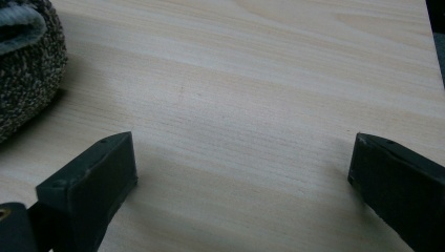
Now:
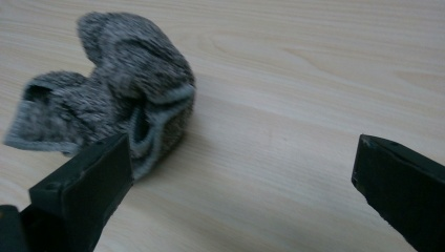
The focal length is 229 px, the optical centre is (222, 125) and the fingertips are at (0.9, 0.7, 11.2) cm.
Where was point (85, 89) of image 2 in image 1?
out of view
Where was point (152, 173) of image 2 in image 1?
[10, 149]
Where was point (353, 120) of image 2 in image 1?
[284, 68]
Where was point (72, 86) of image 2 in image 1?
out of view
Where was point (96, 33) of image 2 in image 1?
out of view
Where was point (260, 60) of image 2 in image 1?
[178, 2]
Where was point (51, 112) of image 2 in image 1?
out of view
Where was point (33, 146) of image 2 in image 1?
out of view
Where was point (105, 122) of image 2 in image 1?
out of view
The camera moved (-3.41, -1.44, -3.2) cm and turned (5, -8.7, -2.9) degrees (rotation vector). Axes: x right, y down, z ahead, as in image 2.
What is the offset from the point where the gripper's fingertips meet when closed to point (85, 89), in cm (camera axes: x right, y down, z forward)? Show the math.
Same point in image 1: out of view, so can't triangulate
Depth ≈ 12.2 cm
Right of the camera = (x - centre x) × depth / focal length = (85 - 222) × 12.2 / 229 = -7.3 cm
Down from the camera = (y - centre y) × depth / focal length = (89 - 125) × 12.2 / 229 = -1.9 cm
Offset = (right, down, depth) - fingertips = (-7.3, -1.9, 12.2) - (0.9, 0.7, 11.2) = (-8.2, -2.6, 1.0) cm
Between the fingers? no
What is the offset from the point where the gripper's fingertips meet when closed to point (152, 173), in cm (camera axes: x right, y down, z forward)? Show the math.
Same point in image 1: (10, 149)
Lens distortion: small
With the camera's turn undone = (10, 149) rotated by (-5, 8.7, 2.9) degrees = (64, 157)
Shift in x = 64 - 152 = -88 px
Pixels from centre = 64 - 222 = -158 px
Depth = (focal length × move right - pixels from centre × move ahead) / shift = (229 × (-3.41) - (-158) × (-3.2)) / (-88) = (-780.89 - 505.6) / (-88) = -1286.49 / (-88) = 14.6 cm
Right of the camera = (x - centre x) × depth / focal length = (152 - 222) × 14.6 / 229 = -4.5 cm
Down from the camera = (y - centre y) × depth / focal length = (173 - 125) × 14.6 / 229 = 3.1 cm
Offset = (right, down, depth) - fingertips = (-4.5, 3.1, 14.6) - (0.9, 0.7, 11.2) = (-5.4, 2.4, 3.4) cm
Between the fingers? no
